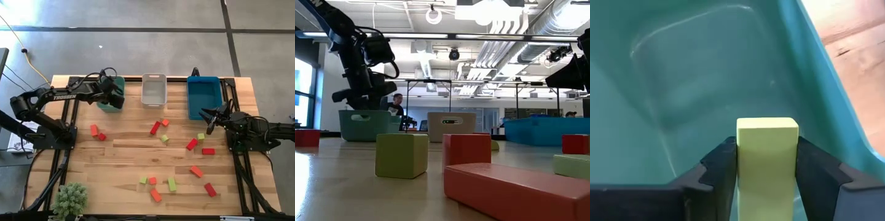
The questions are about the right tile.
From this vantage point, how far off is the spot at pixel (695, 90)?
The camera sees the spot at pixel (695, 90) at a depth of 16.5 cm.
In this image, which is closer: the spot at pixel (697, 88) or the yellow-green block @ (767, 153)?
Between the spot at pixel (697, 88) and the yellow-green block @ (767, 153), the one more in the foreground is the yellow-green block @ (767, 153).
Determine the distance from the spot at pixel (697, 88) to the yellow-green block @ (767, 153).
The distance separating the spot at pixel (697, 88) and the yellow-green block @ (767, 153) is roughly 9.5 cm.
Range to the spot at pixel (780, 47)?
The depth of the spot at pixel (780, 47) is 16.4 cm.
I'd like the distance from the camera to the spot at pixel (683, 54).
The spot at pixel (683, 54) sits 16.8 cm from the camera.
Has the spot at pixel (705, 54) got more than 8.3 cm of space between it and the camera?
Yep.
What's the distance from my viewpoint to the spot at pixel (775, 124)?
From the lens, the spot at pixel (775, 124) is about 9.3 cm away.
